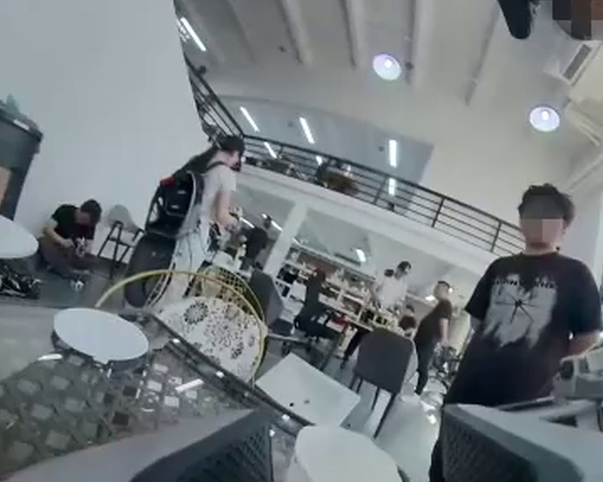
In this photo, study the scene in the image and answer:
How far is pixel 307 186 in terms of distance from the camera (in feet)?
16.62

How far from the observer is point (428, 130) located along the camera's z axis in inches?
185.82

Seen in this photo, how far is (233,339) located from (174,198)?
3.398ft

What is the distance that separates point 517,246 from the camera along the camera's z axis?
12.056ft

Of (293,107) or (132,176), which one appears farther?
(293,107)

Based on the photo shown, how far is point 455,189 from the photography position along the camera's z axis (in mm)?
4407

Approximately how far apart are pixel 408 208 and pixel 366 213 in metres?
0.81

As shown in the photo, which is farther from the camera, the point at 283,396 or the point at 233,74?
the point at 233,74

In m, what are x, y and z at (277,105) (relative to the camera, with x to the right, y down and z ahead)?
(-0.645, -3.211, 5.901)

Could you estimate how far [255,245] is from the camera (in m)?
3.97

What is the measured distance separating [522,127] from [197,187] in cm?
601.0

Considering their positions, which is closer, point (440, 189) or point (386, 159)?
point (440, 189)

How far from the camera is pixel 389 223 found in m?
4.46

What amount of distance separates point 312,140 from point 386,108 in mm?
1944

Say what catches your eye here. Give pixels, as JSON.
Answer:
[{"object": "cup", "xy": [341, 474]}]

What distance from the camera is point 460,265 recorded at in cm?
392.0

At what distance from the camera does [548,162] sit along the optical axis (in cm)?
374.4

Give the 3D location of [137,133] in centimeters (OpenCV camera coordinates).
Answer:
(-197.0, -130.4, 284.1)
